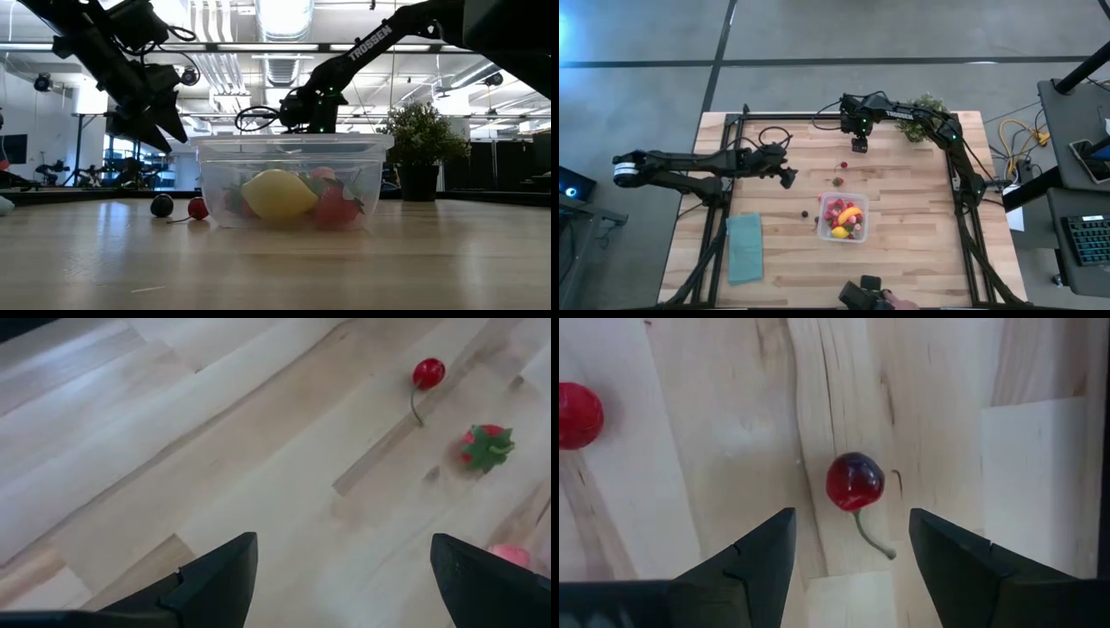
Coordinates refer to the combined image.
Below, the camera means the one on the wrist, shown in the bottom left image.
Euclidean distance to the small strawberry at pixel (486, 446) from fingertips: 6.9 in
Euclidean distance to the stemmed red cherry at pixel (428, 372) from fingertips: 8.0 in
